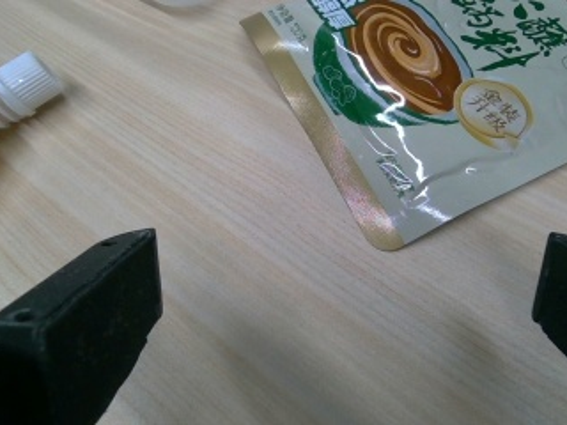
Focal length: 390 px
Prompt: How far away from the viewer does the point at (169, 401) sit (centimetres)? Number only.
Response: 10.7

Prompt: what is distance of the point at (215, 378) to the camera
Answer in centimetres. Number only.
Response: 10.8

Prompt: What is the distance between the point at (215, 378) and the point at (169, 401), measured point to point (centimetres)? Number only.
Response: 1.3

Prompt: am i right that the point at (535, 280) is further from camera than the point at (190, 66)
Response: nope

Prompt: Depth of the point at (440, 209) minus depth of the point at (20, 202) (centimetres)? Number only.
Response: -2.1

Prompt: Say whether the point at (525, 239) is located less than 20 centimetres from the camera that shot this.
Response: yep

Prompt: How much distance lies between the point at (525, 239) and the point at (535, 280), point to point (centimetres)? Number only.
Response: 1.3

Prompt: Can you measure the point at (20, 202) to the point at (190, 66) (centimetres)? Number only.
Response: 8.5

